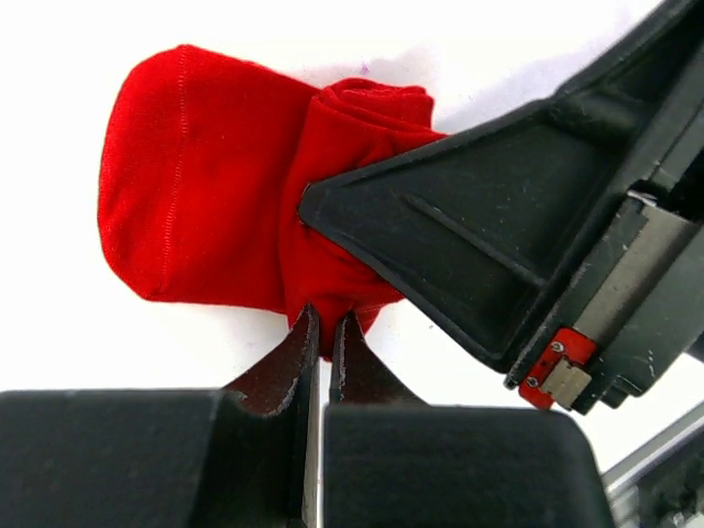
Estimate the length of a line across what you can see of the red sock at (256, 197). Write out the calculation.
Actual size ≈ 7.4 cm
Edge pixels: (230, 303), (287, 78)
Apparent size = √((287 - 230)² + (303 - 78)²) = 232 px
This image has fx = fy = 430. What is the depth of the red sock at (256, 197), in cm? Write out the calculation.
Depth = focal length · actual size / apparent size = 430 · 7.4 / 232 = 13.7 cm
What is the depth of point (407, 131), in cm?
13.0
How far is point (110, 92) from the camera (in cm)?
12.5
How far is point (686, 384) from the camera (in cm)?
29.9
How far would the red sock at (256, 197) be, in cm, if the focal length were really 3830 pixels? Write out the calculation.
Depth = focal length · actual size / apparent size = 3830 · 7.4 / 232 = 122.2 cm
